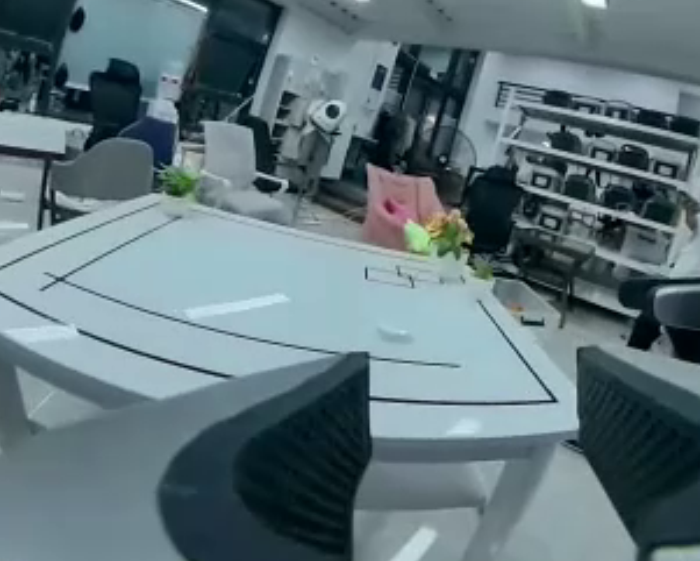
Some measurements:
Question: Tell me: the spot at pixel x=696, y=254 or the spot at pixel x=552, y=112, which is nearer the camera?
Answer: spot at pixel x=696, y=254

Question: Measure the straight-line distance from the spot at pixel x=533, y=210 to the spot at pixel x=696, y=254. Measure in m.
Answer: 2.19

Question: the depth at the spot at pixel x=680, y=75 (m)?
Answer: 2.09

